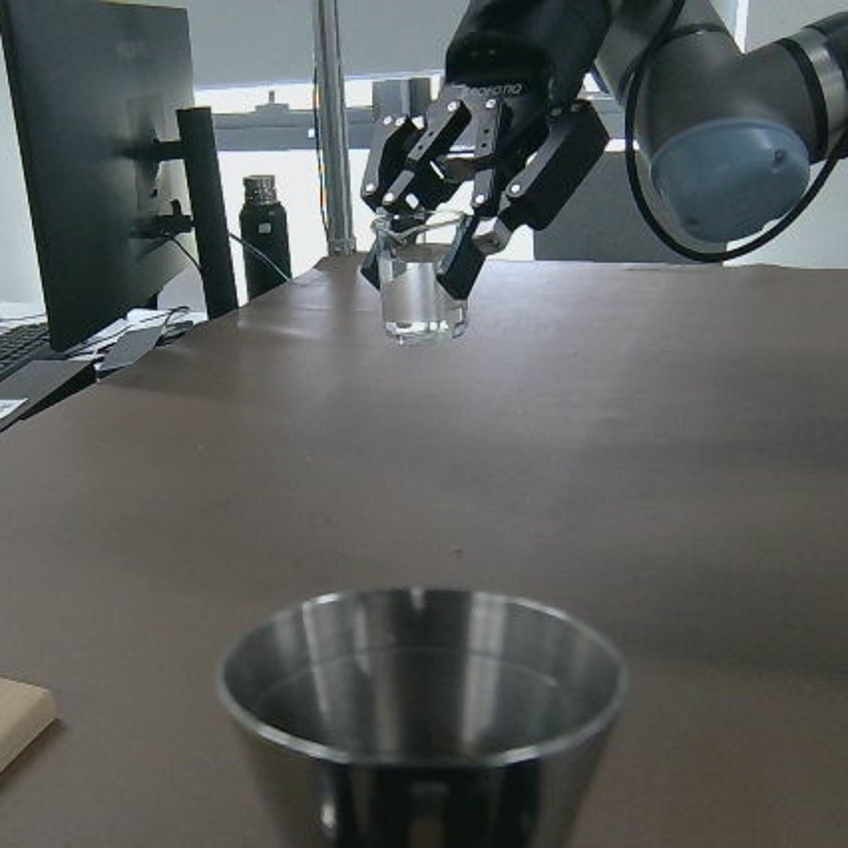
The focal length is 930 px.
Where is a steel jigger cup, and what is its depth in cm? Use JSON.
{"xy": [428, 727], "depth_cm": 22.5}
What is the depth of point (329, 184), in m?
1.314
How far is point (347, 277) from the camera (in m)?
1.267
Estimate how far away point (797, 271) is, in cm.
112.9
